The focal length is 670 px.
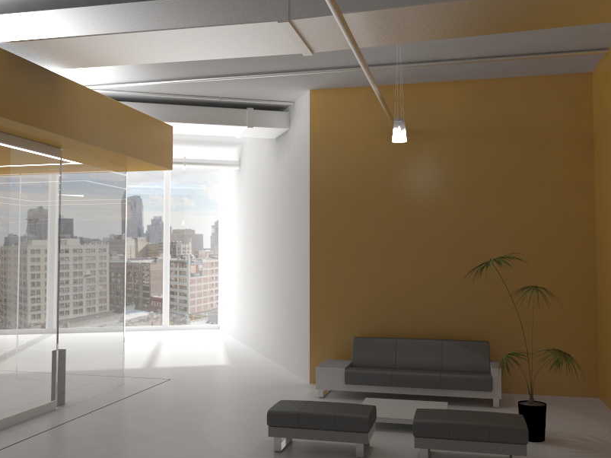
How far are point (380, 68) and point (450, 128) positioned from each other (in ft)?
5.10

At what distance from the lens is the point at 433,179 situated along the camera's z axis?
392 inches

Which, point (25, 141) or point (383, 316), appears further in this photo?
point (383, 316)

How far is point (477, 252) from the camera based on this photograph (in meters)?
9.78

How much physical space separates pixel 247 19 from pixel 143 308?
12.6 m

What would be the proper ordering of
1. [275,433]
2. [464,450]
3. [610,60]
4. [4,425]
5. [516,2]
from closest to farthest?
[516,2] → [464,450] → [275,433] → [4,425] → [610,60]

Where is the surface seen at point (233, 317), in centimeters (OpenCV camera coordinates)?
(-173, 212, 1613)

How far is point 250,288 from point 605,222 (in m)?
7.57

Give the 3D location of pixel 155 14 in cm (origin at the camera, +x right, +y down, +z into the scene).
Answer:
(-141, -202, 628)

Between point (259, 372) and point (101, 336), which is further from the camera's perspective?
point (259, 372)

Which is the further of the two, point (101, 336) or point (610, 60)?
point (101, 336)

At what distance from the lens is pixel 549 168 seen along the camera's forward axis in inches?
378

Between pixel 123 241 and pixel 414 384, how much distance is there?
470cm

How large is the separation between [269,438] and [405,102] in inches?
213

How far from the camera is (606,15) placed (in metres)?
6.14

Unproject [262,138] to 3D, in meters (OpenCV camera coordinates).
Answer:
(-0.85, -1.80, 13.42)

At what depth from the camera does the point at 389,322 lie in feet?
32.9

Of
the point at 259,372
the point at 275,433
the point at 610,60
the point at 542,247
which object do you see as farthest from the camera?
the point at 259,372

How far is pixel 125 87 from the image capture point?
10.2m

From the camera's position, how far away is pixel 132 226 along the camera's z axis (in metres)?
17.4

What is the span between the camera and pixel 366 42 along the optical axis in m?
6.69

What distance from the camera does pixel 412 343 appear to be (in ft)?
31.4

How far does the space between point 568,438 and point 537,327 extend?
2511mm
